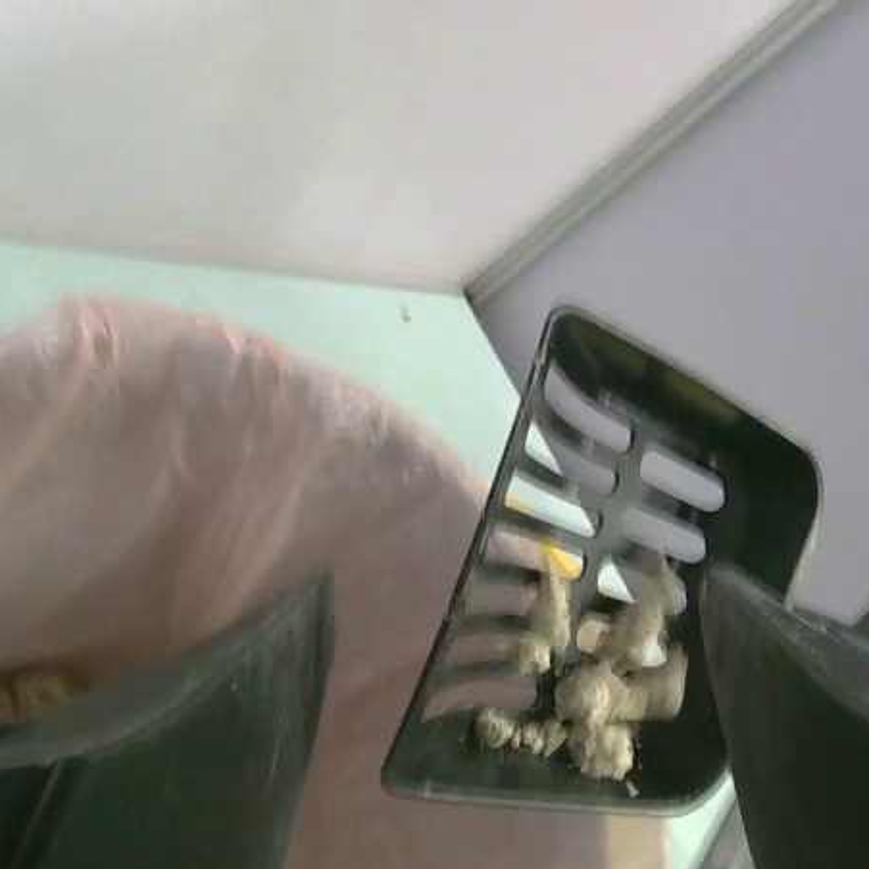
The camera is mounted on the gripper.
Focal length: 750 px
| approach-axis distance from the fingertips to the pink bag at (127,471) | 0.06 meters |
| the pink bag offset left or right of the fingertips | 0.11 meters left |
